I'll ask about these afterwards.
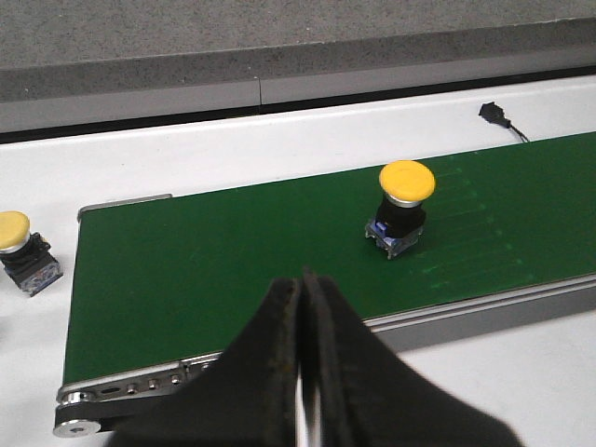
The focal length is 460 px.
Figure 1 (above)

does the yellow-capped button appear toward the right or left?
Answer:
right
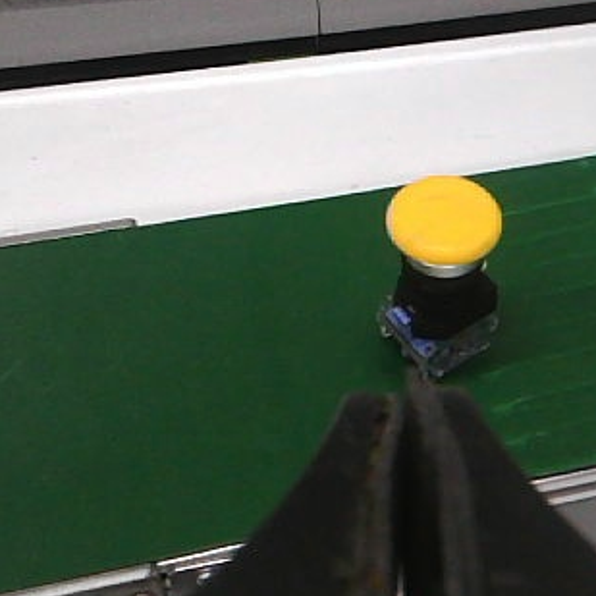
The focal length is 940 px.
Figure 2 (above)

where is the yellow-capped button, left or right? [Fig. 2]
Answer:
right
